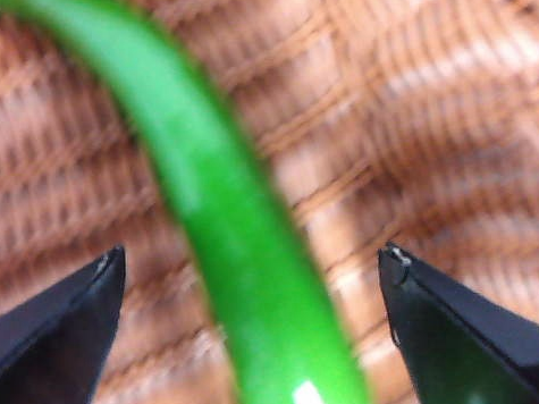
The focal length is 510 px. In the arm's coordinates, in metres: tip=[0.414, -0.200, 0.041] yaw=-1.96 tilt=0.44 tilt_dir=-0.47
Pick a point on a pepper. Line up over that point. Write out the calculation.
Pepper: pixel (212, 191)
Spot straight below the gripper: (254, 262)
Gap right in the image ~ -0.010 m
Gap up in the image ~ 0.017 m
Image right, in the arm's axes = (cos(yaw), sin(yaw)) = (cos(-1.96), sin(-1.96)) = (-0.379, -0.925)
Image up, in the arm's axes = (-sin(yaw), cos(yaw)) = (0.925, -0.379)
Move = gap right * image right + gap up * image up = -0.010 * (-0.379, -0.925) + 0.017 * (0.925, -0.379) = (0.020, 0.003) m
Target = tip + move = (0.414, -0.200) + (0.020, 0.003) = (0.434, -0.197) m
Length of the move = sqrt(0.020**2 + 0.003**2) = 0.02022 m
Lined up already (within 0.02 m)? 0.02022 >= 0.02, so no
